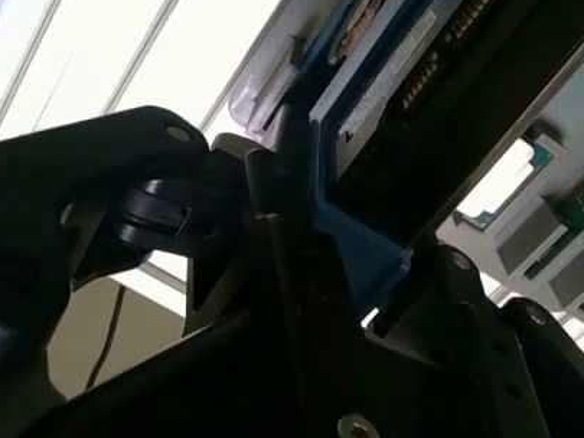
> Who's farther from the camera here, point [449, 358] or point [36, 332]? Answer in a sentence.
Seen from the camera, of point [449, 358] and point [36, 332] the further one is point [449, 358].
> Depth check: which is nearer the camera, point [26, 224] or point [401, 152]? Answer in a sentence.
Of the two, point [26, 224] and point [401, 152], the one nearest the camera is point [26, 224].
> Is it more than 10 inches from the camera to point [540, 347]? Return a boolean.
false
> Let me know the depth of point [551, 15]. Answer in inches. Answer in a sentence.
Seen from the camera, point [551, 15] lies at a depth of 4.0 inches.
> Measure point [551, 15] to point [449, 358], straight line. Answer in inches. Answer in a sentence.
distance from point [551, 15] to point [449, 358] is roughly 2.6 inches
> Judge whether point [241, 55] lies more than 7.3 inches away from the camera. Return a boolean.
true
